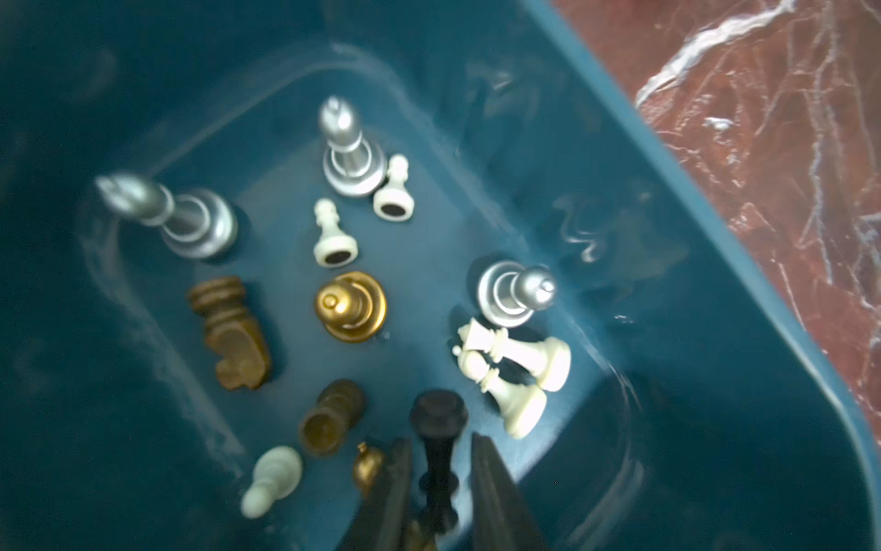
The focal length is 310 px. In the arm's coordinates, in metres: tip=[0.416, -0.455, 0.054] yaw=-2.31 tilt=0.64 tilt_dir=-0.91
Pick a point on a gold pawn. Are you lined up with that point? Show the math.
Gold pawn: at (349, 306)
Going straight down, the gripper lands at: (439, 448)
Offset right in the picture ≈ -0.028 m
Offset up in the picture ≈ 0.040 m
Picture right, in the arm's axes = (cos(yaw), sin(yaw)) = (cos(-2.31), sin(-2.31)) = (-0.674, -0.739)
Picture up, in the arm's axes = (-sin(yaw), cos(yaw)) = (0.739, -0.674)
Move = offset right * picture right + offset up * picture up = -0.028 * (-0.674, -0.739) + 0.040 * (0.739, -0.674) = (0.048, -0.006) m
Goal = tip + move = (0.416, -0.455) + (0.048, -0.006) = (0.464, -0.461) m
Distance to move = sqrt(0.048^2 + (-0.006)^2) = 0.048 m
Lined up (within 0.02 m)? 0.048 >= 0.02, so no
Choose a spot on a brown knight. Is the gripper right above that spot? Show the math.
Brown knight: at (234, 334)
Going straight down, the gripper lands at: (439, 448)
Offset right in the picture ≈ -0.070 m
Offset up in the picture ≈ 0.032 m
Picture right, in the arm's axes = (cos(yaw), sin(yaw)) = (cos(-2.31), sin(-2.31)) = (-0.674, -0.739)
Picture up, in the arm's axes = (-sin(yaw), cos(yaw)) = (0.739, -0.674)
Move = offset right * picture right + offset up * picture up = -0.070 * (-0.674, -0.739) + 0.032 * (0.739, -0.674) = (0.071, 0.030) m
Goal = tip + move = (0.416, -0.455) + (0.071, 0.030) = (0.487, -0.425) m
Distance to move = sqrt(0.071^2 + 0.030^2) = 0.077 m
Lined up (within 0.02 m)? 0.077 >= 0.02, so no
